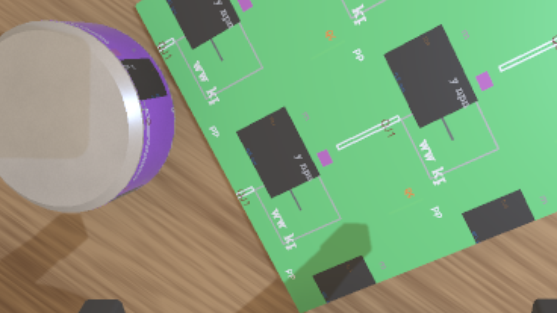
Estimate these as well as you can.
Input: Which one is more in the foreground, the can at pixel (71, 114) or the book at pixel (482, 59)?
A) the book
B) the can
Output: A)
Input: In three-dimensional space, how far apart are point (456, 148) and the can at pixel (71, 114)?
A) 13.2 inches
B) 3.2 inches
C) 6.5 inches
D) 26.8 inches
Output: C)
Input: Would you say point (445, 303) lies more than 4 inches from where the camera is?
A) No
B) Yes
Output: B)
Input: How far away from the viewer does point (24, 174) sit?
A) 7.2 inches
B) 10.2 inches
Output: B)
Input: What is the distance between the camera and point (123, 247)?
A) 11.5 inches
B) 18.6 inches
Output: A)
